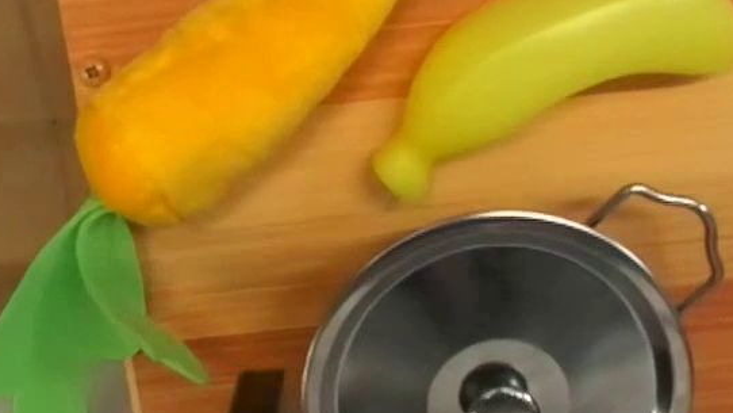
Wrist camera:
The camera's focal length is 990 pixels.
Operator: Find the distance between the spot at (x=238, y=80) and the camera.
[a] 11 cm
[b] 5 cm
[c] 23 cm
[d] 48 cm
Robot: [c] 23 cm
Operator: What distance separates the spot at (x=621, y=233) from the camera?
[a] 16 cm
[b] 27 cm
[c] 85 cm
[d] 48 cm
Robot: [b] 27 cm
Operator: Depth reading at the orange carrot at (x=258, y=61)?
[a] 23 cm
[b] 36 cm
Robot: [a] 23 cm
Operator: Depth to the lid at (x=406, y=345), please.
[a] 26 cm
[b] 48 cm
Robot: [a] 26 cm
Operator: What depth would a depth sensor at the camera report for the yellow banana at (x=570, y=54)?
[a] 24 cm
[b] 96 cm
[c] 61 cm
[d] 38 cm
Robot: [a] 24 cm
Operator: Along the viewing direction, how far away is the pot at (x=709, y=244)?
[a] 27 cm
[b] 18 cm
Robot: [a] 27 cm
